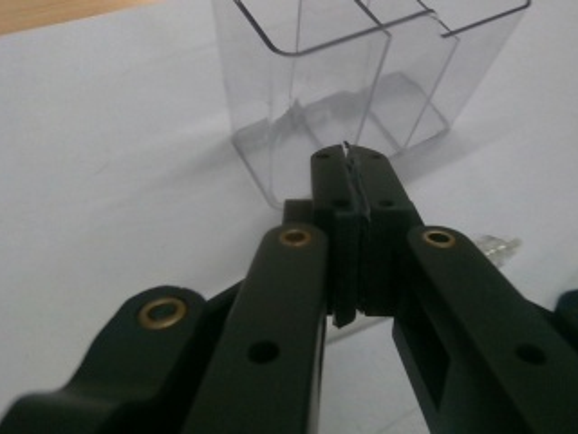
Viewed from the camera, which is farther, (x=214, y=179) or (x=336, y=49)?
(x=214, y=179)

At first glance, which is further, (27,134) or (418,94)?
(27,134)

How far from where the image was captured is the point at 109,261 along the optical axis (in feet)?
0.629

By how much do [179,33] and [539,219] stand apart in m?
0.253

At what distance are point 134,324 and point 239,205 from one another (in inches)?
5.79

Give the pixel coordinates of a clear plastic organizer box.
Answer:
(360, 82)

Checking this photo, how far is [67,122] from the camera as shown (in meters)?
0.228

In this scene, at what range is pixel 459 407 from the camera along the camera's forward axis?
0.059 meters

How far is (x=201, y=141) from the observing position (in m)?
0.225

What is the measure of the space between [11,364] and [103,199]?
0.267ft

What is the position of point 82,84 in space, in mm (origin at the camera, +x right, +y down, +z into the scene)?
(-122, -79, 241)

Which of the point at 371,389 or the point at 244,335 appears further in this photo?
the point at 371,389

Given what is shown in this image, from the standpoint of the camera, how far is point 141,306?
66 millimetres

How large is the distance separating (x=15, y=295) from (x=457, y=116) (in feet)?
0.803

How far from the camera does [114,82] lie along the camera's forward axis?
0.797ft

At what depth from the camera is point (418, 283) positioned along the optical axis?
0.241 feet

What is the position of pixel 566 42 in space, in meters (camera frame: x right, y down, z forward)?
(0.211, -0.133, 0.281)

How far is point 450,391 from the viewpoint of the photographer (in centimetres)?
6.2
